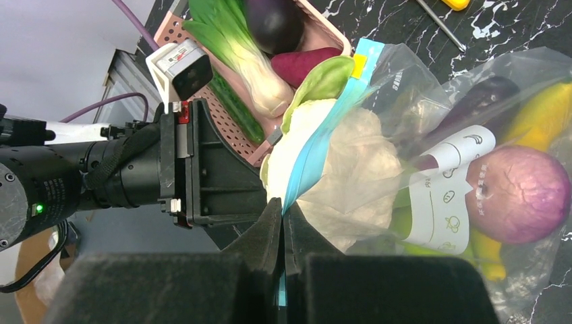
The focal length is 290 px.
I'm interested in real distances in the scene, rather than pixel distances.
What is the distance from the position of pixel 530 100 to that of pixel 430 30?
0.426 feet

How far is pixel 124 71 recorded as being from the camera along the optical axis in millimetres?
672

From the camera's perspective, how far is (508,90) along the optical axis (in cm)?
30.9

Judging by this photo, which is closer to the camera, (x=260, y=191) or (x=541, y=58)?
(x=260, y=191)

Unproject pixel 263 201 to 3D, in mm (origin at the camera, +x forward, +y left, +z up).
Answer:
(233, 18, -29)

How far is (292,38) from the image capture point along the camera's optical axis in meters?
0.382

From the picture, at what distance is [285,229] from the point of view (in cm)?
10.2

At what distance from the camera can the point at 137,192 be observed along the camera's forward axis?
0.224 m

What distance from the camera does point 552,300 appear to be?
28.2cm

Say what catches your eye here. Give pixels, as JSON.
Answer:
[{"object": "zipper", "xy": [317, 156]}]

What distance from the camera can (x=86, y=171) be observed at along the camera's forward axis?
0.700ft

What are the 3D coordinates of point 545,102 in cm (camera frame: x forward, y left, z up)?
(29.8, -26.6, 6.5)

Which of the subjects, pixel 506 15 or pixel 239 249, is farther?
pixel 506 15

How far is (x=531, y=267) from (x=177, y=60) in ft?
1.277

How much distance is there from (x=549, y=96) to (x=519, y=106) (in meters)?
0.025

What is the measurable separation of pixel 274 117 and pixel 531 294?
0.354 m

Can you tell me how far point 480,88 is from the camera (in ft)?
1.037

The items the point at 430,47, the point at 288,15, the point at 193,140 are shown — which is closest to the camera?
the point at 193,140
